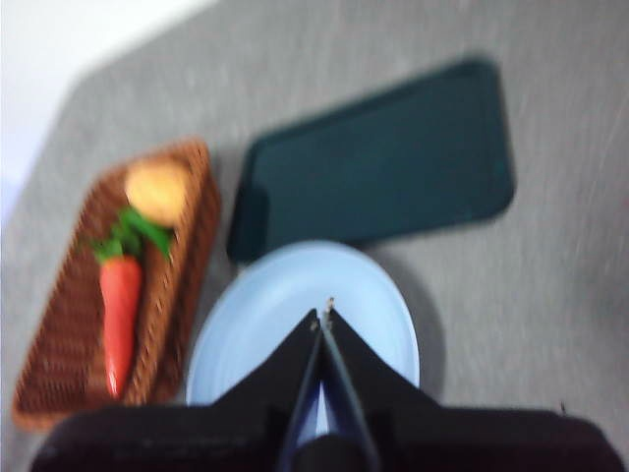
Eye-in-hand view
Assuming camera axes x right, y down, z forward, what's the position vector of the potato with respect to the gripper fingertips, in centimeters?
=> [-16.4, -7.6, 30.7]
